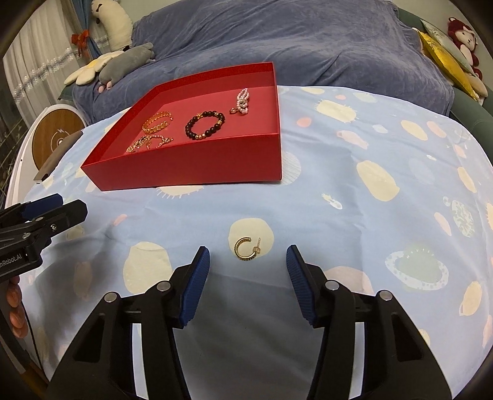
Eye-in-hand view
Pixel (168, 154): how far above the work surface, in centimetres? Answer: Its height is 4.2 centimeters.
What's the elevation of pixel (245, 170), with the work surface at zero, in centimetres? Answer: It's 1.9 centimeters up.
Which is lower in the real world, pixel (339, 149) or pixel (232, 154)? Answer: Pixel (339, 149) is lower.
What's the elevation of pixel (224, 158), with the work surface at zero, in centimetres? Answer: Its height is 3.3 centimeters.
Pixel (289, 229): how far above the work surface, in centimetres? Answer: It's 0.0 centimeters up.
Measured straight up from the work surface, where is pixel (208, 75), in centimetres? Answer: It's 4.0 centimeters up.
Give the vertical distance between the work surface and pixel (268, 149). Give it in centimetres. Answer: It's 4.0 centimeters up.
